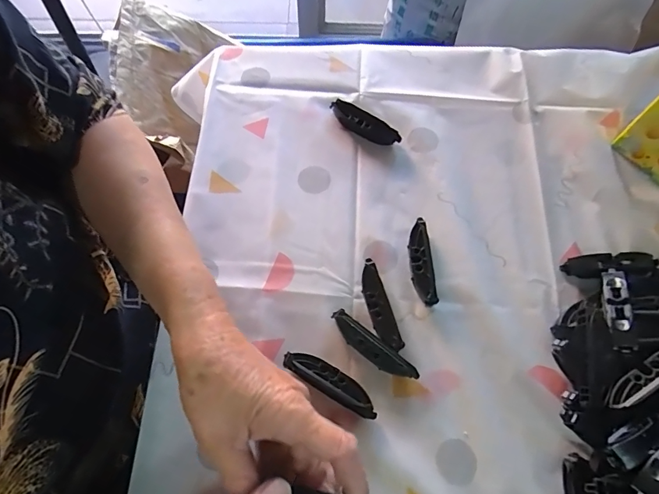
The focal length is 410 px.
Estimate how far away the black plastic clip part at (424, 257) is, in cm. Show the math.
Endpoints: (417, 218), (430, 306)
Physical size ~ 8.0 cm
Size in pixels = sqrt((430 - 417)**2 + (306 - 218)**2) = 89 px
Distance from the camera = focal length * physical size / size in pixels = 410 * 8.0 / 89 = 36.9 cm
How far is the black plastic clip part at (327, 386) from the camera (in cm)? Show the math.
Endpoints: (284, 354), (377, 414)
Physical size ~ 8.8 cm
Size in pixels = sqrt((377 - 284)**2 + (414 - 354)**2) = 111 px
Distance from the camera = focal length * physical size / size in pixels = 410 * 8.8 / 111 = 32.5 cm
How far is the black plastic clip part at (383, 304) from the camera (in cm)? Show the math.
Endpoints: (365, 259), (399, 350)
Physical size ~ 8.2 cm
Size in pixels = sqrt((399 - 365)**2 + (350 - 259)**2) = 97 px
Distance from the camera = focal length * physical size / size in pixels = 410 * 8.2 / 97 = 34.7 cm
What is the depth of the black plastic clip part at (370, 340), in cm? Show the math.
Endpoints: (333, 313), (416, 379)
Physical size ~ 8.7 cm
Size in pixels = sqrt((416 - 333)**2 + (379 - 313)**2) = 106 px
Distance from the camera = focal length * physical size / size in pixels = 410 * 8.7 / 106 = 33.7 cm
